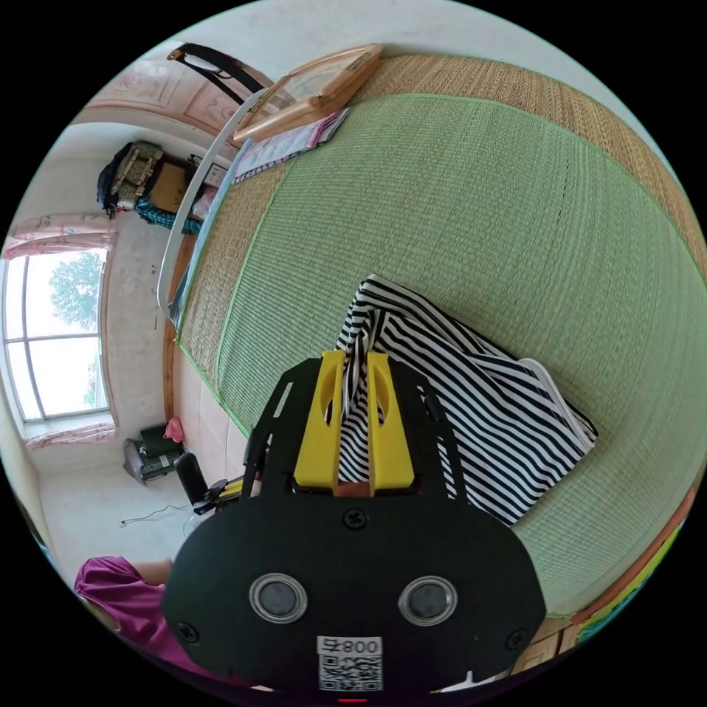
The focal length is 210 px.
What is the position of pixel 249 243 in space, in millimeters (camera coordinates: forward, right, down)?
(433, -255, -271)

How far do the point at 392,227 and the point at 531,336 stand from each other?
239mm

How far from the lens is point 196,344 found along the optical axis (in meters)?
0.573

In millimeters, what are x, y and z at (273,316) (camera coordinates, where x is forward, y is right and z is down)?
(388, -158, -73)

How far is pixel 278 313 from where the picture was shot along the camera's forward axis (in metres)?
0.381

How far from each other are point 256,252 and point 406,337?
39.8 cm

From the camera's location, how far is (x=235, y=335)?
45.4cm

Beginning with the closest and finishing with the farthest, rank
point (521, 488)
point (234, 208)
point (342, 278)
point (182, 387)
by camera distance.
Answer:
1. point (521, 488)
2. point (342, 278)
3. point (234, 208)
4. point (182, 387)

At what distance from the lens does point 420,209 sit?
0.815 ft

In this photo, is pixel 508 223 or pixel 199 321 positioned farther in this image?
pixel 199 321

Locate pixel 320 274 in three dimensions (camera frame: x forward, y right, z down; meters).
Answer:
(0.332, -0.055, -0.132)

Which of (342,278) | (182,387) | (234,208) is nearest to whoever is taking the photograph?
(342,278)

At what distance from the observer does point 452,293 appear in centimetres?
23.8

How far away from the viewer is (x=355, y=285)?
30.0 cm

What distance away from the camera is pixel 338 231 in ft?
1.030

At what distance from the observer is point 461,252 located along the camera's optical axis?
228 mm

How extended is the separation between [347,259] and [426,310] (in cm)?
15.4

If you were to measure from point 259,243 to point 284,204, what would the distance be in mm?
106

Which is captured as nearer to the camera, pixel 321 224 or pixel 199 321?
pixel 321 224

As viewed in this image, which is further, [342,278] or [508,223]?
[342,278]

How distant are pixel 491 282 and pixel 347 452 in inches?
11.70

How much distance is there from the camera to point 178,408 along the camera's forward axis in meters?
2.823

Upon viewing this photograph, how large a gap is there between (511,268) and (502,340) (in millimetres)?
93
